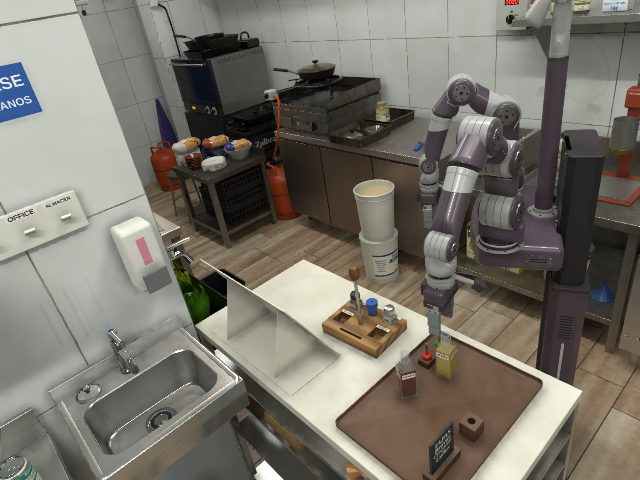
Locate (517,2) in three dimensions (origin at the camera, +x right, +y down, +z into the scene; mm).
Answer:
(1063, -1278, 2483)

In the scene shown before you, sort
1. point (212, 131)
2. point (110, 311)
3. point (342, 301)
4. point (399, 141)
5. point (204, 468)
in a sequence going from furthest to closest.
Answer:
point (212, 131) > point (399, 141) > point (204, 468) > point (342, 301) > point (110, 311)

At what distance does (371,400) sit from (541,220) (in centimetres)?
74.9

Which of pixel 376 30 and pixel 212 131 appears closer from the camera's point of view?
pixel 376 30

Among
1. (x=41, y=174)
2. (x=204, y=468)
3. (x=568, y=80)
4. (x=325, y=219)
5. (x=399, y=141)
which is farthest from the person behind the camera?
(x=325, y=219)

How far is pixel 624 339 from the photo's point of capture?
211.5 cm

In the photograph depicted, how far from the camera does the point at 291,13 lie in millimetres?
3863

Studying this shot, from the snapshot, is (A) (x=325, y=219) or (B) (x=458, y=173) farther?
(A) (x=325, y=219)

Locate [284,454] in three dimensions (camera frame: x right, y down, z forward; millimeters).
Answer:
(-130, 785, 1690)

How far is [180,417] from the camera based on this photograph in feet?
3.834

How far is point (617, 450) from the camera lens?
1881 mm

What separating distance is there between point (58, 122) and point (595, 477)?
7.216 ft

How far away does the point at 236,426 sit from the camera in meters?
1.812

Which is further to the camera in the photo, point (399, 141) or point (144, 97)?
point (144, 97)

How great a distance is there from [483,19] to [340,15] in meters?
1.187

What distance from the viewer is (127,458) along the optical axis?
1084 millimetres

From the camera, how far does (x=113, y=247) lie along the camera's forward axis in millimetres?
1279

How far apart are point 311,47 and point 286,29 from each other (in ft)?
1.074

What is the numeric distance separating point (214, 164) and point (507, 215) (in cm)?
277.9

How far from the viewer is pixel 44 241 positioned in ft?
3.757

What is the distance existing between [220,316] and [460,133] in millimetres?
997

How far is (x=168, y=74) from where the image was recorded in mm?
4478

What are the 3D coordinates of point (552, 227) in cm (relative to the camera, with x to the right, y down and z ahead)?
(68.5, -3.7, 135.9)
